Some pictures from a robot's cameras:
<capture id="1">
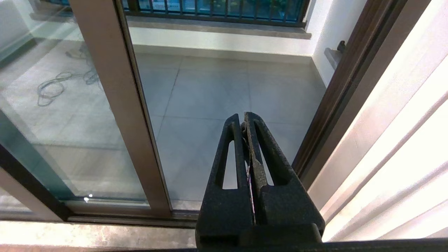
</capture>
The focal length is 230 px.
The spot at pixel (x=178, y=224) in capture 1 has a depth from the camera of 108.7 centimetres.
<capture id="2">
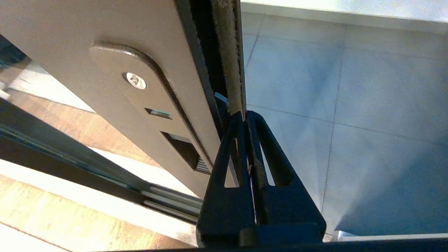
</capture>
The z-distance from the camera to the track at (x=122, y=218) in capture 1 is 109.7 centimetres.
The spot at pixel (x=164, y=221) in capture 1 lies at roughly 109.3 centimetres from the camera.
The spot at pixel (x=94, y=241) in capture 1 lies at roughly 103.9 centimetres from the camera.
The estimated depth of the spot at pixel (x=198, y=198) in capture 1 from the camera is 112.6 centimetres.
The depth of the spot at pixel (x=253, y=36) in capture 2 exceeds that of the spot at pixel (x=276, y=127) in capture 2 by 31.8 centimetres.
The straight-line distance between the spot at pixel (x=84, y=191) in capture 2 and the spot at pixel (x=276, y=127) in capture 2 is 123.3 centimetres.
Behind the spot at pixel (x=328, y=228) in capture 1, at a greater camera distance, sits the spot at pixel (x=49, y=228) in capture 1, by 41.2 centimetres.
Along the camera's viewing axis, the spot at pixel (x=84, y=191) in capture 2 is 138.6 centimetres out.
